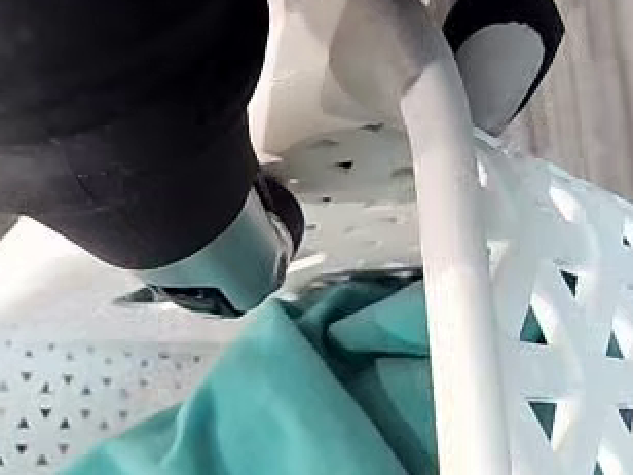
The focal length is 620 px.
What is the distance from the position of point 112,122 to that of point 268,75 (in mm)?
49

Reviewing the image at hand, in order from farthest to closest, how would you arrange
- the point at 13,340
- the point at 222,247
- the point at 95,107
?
the point at 13,340, the point at 222,247, the point at 95,107

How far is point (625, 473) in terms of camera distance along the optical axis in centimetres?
10.4

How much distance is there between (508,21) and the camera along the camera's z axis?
0.113m

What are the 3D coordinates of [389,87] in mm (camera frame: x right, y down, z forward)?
(11, -22, 95)

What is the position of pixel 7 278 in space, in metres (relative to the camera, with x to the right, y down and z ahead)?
(-0.110, 0.014, 0.210)

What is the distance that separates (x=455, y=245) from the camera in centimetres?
8.1

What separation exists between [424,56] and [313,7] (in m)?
0.022

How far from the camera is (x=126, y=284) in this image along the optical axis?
19.8 centimetres

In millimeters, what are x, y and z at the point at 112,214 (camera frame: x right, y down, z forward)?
(-26, -3, 76)

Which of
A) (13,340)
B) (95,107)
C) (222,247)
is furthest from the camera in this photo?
(13,340)

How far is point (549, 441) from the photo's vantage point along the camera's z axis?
0.296 ft

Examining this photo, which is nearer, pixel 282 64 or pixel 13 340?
pixel 282 64

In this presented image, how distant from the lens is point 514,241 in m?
0.096

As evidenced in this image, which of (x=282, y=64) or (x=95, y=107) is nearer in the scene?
(x=95, y=107)

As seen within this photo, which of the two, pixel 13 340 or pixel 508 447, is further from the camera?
pixel 13 340

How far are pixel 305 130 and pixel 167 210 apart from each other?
0.139 feet

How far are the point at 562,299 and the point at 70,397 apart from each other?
0.202 meters

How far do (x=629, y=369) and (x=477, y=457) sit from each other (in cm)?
4.8

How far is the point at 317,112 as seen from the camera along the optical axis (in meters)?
0.109

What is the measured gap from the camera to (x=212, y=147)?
2.92 inches

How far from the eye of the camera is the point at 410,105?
90 mm

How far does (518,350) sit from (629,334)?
3.6 centimetres
